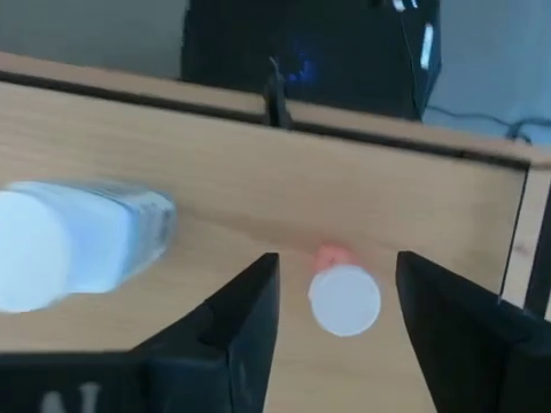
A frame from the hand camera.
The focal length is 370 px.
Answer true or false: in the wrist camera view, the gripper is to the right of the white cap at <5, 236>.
true

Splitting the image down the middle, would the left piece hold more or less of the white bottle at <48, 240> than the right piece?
more

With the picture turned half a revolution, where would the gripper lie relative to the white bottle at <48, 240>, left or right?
left

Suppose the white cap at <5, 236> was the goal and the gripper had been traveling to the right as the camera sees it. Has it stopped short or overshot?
overshot

